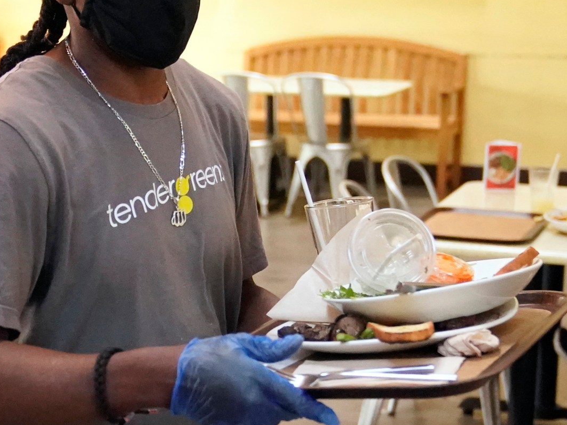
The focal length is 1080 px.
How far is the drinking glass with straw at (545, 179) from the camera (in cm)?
349.6
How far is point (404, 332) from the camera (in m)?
1.145
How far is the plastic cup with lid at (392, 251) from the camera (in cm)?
130.3
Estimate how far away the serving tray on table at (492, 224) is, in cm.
310.4
